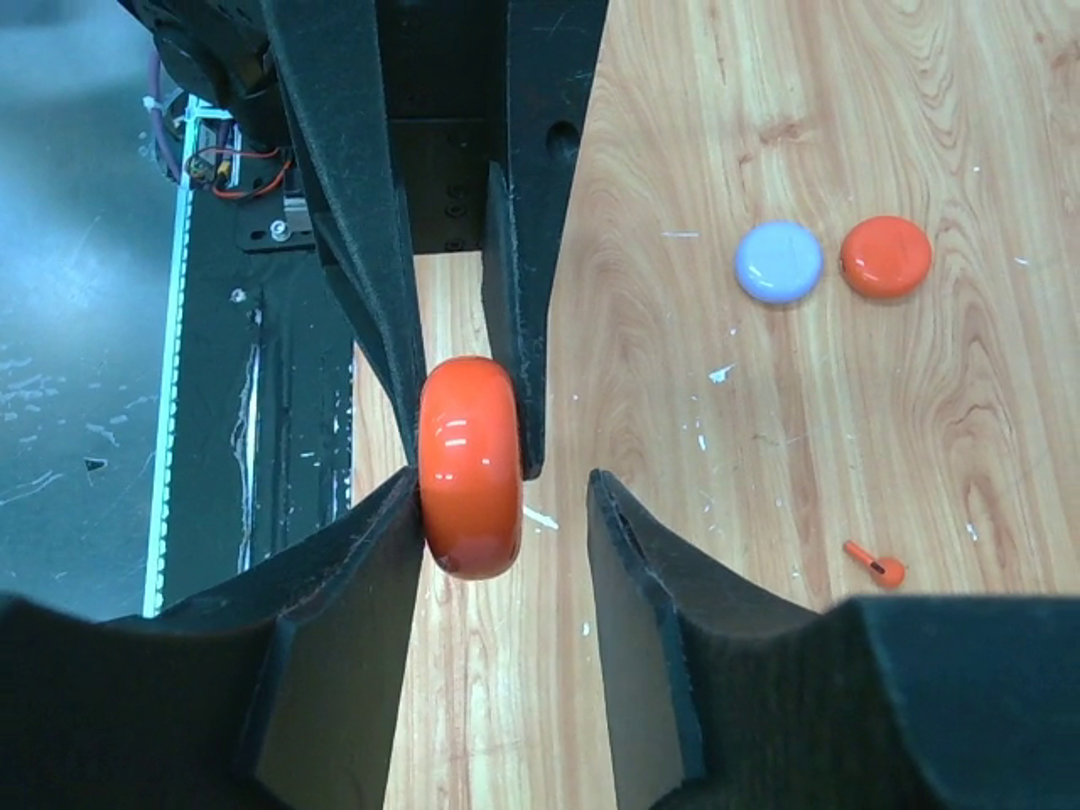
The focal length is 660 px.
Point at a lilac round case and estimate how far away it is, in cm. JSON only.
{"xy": [777, 260], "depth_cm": 38.3}
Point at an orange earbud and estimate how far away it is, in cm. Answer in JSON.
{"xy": [876, 566], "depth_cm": 34.6}
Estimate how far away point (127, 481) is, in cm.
41.4
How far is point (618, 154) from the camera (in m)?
0.431
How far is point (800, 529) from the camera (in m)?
0.367
